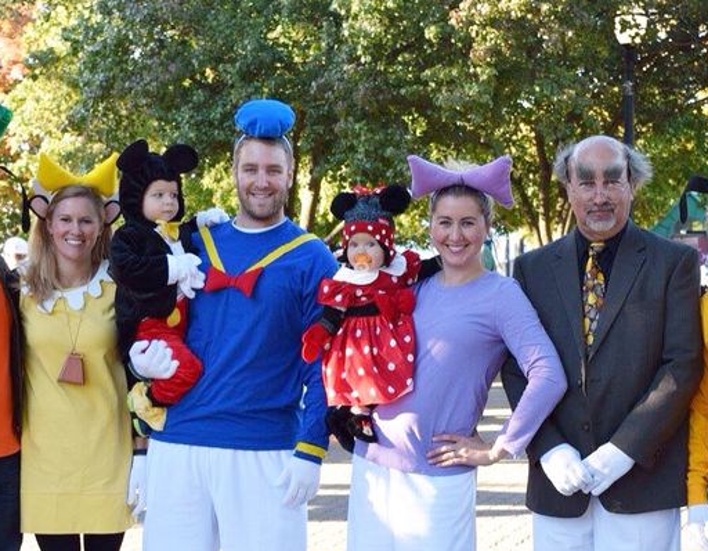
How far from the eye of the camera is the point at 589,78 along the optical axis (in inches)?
721

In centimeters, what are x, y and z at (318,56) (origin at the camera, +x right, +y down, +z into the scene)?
(-51, -317, 1797)

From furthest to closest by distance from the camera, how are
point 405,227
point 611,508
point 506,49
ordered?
point 405,227, point 506,49, point 611,508

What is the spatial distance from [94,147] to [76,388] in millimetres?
18114

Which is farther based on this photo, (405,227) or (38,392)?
(405,227)

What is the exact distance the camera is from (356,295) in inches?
158

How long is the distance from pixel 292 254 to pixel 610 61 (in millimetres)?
16077

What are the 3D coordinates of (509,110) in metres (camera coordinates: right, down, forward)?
(2.28, -2.42, 18.16)

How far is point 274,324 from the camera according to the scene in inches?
166

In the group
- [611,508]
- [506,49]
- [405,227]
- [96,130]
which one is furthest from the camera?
[405,227]

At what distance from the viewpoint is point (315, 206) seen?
821 inches

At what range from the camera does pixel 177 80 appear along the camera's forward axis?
1828cm

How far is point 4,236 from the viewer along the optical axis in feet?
111

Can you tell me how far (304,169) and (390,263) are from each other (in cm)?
1587

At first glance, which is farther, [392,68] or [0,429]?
[392,68]

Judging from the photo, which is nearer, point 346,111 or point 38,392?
point 38,392

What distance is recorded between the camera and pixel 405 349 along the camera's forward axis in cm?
397

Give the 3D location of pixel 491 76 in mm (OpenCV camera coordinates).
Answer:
(1867, -2689, 16803)

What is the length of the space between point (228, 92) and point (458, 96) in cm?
356

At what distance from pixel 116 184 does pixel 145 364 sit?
2.86 ft

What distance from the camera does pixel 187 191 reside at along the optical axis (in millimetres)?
26966

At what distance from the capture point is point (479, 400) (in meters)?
4.02

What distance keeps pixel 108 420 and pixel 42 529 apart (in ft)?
1.44
